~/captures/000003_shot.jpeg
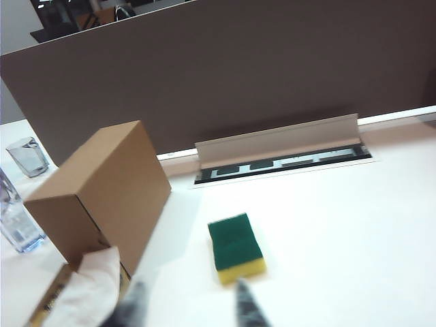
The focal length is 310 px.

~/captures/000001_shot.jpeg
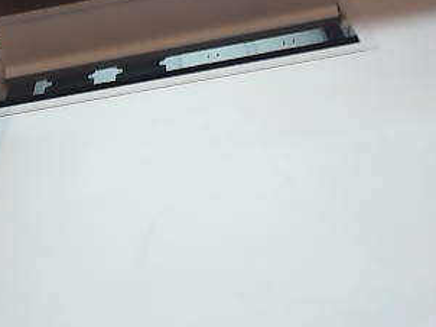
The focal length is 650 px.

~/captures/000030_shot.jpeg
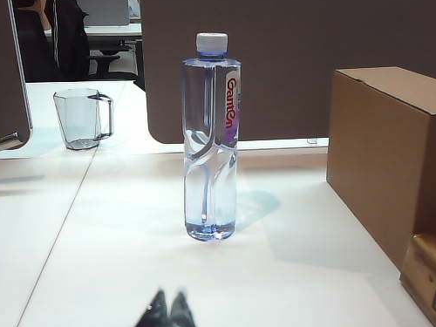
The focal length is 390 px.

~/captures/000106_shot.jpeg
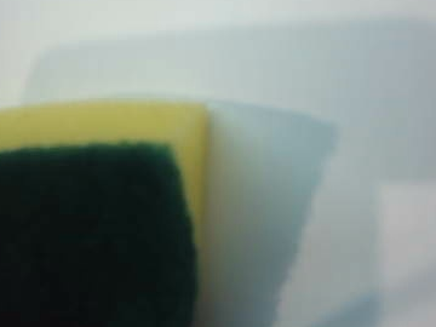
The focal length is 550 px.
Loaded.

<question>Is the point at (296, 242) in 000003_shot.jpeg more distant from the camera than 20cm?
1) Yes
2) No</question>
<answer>1)</answer>
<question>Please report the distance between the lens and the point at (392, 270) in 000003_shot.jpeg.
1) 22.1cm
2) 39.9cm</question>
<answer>2)</answer>
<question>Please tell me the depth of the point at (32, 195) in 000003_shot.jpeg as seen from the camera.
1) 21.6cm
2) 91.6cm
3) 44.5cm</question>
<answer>3)</answer>
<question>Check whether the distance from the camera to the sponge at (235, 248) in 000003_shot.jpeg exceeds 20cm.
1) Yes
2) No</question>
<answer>1)</answer>
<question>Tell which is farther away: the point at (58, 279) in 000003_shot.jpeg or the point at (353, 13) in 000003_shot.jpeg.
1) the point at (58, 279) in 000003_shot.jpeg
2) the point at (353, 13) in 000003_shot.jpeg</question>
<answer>2)</answer>
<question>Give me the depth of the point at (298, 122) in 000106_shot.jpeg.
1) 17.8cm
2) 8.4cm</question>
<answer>2)</answer>
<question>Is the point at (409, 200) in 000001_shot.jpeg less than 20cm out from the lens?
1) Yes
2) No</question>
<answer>2)</answer>
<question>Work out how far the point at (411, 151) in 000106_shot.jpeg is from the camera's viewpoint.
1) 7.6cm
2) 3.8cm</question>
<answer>1)</answer>
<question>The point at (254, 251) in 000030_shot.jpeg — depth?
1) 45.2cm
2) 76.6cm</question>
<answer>1)</answer>
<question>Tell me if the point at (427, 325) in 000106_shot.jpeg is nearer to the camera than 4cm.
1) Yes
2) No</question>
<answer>2)</answer>
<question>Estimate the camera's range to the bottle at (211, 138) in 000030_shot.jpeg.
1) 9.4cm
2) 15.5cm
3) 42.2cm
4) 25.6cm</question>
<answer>3)</answer>
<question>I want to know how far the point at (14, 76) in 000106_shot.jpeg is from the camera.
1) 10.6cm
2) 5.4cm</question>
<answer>1)</answer>
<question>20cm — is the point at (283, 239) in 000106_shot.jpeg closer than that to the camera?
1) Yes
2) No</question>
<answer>1)</answer>
